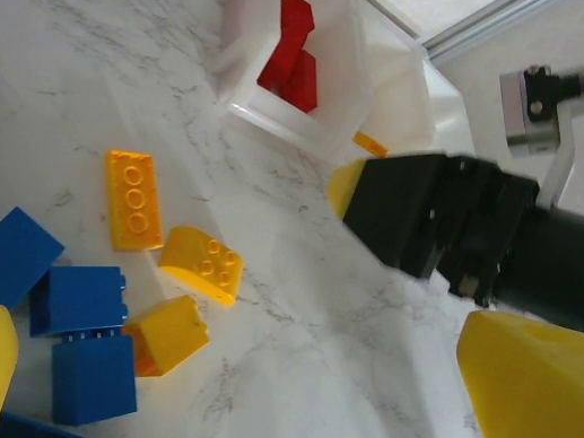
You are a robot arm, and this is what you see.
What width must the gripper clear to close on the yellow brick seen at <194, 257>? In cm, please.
3.5 centimeters
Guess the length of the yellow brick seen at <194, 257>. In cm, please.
5.9 centimeters
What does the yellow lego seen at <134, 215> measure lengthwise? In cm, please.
6.4 centimeters
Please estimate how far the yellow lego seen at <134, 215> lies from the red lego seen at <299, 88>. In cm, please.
22.2 centimeters
